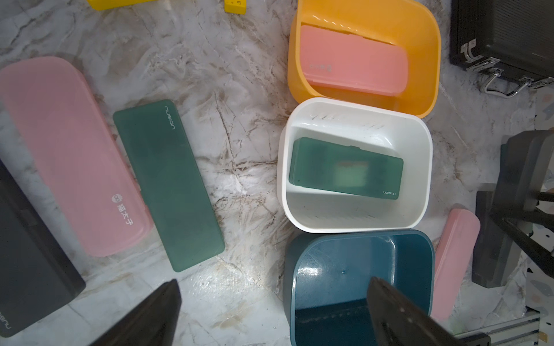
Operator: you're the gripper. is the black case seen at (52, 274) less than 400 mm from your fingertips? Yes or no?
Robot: yes
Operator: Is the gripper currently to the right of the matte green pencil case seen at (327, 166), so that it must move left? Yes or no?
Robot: no
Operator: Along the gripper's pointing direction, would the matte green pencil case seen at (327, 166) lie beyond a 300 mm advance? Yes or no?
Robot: no
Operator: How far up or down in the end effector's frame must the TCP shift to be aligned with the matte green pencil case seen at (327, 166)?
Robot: 31 mm down
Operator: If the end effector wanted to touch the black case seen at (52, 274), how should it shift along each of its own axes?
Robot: 239 mm left, 92 mm down and 82 mm forward
